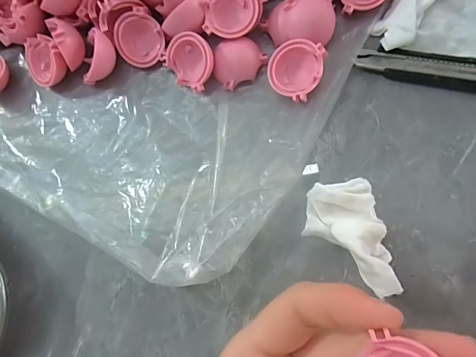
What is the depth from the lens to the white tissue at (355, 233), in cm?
17.8
